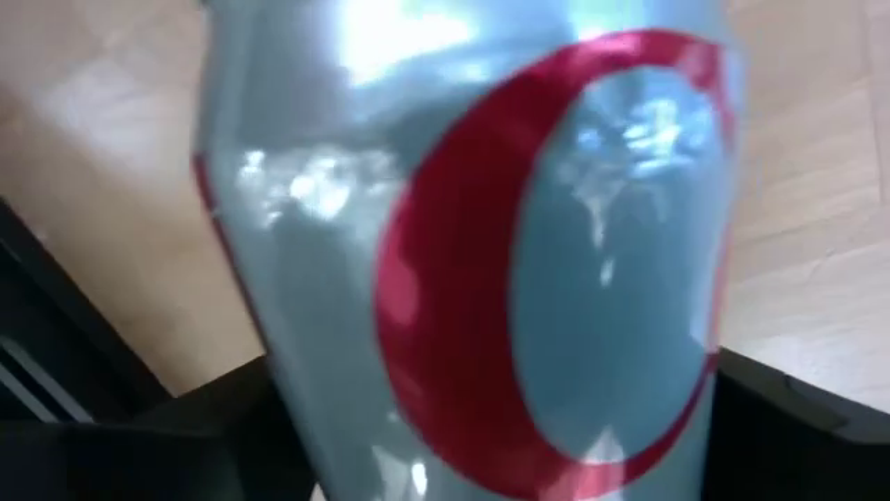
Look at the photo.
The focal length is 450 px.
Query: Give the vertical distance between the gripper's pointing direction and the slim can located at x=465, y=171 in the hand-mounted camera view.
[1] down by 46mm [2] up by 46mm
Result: [2]
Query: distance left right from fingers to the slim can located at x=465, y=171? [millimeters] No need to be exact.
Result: left by 8mm
